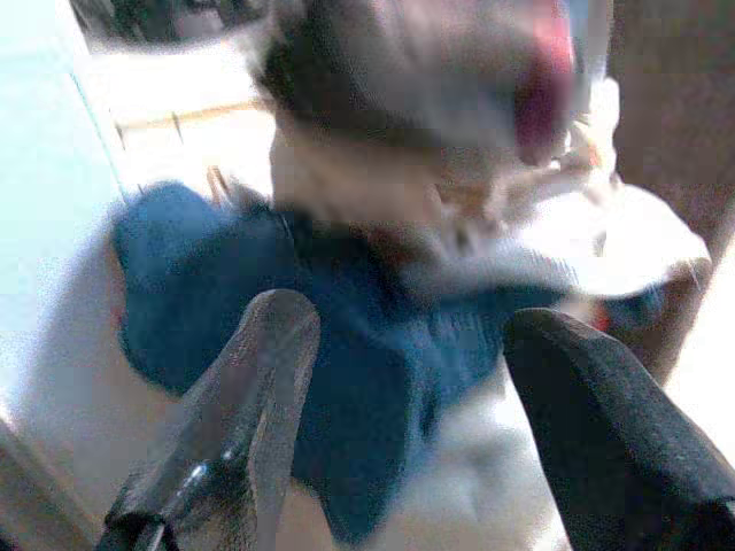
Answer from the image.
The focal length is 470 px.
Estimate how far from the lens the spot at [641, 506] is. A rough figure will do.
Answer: around 6 centimeters
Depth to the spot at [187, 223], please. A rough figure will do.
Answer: around 27 centimeters
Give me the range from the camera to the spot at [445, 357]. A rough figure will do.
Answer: around 21 centimeters
